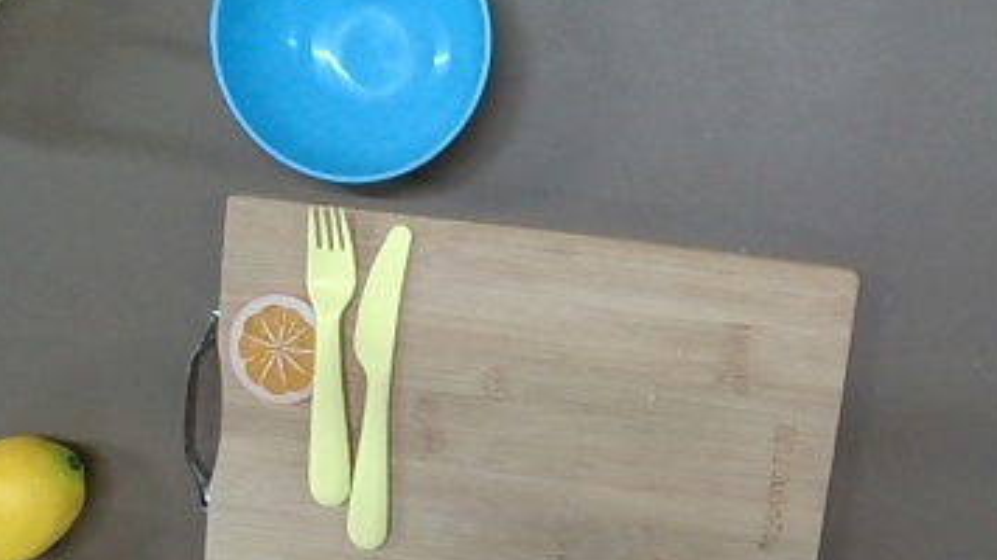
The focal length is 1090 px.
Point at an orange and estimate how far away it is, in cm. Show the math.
Position in the image: (270, 331)
Edge pixels: (273, 295), (273, 401)
Size in the image = 401 − 295 = 106 px
Real size ≈ 5.7 cm
Depth = focal length × real size / size in the image = 1090 × 5.7 / 106 = 58.6 cm
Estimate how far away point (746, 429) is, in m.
0.564
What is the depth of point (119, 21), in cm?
57.1
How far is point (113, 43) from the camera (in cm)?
57.3
